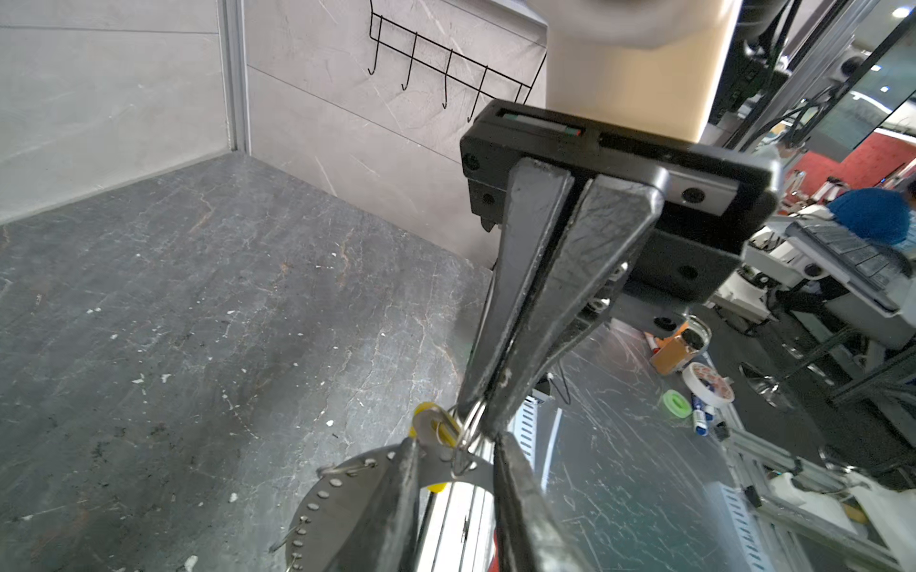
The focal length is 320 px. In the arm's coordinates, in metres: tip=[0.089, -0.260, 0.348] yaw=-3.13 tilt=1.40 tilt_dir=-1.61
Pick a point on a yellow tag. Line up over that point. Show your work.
Yellow tag: at (448, 435)
Spot straight below the gripper: below the image
Offset right in the image ≈ -0.003 m
Offset up in the image ≈ 0.005 m
Image right, in the arm's axes = (cos(yaw), sin(yaw)) = (cos(-3.13), sin(-3.13)) = (-1.000, -0.012)
Image up, in the arm's axes = (-sin(yaw), cos(yaw)) = (0.012, -1.000)
Move = offset right × image right + offset up × image up = -0.003 × (-1.000, -0.012) + 0.005 × (0.012, -1.000) = (0.003, -0.005) m
Goal = tip + move = (0.089, -0.260) + (0.003, -0.005) = (0.092, -0.265) m
Distance to move = √(0.003² + (-0.005)²) = 0.006 m
Lined up before moving (within 0.02 m)? 0.006 < 0.02, so yes
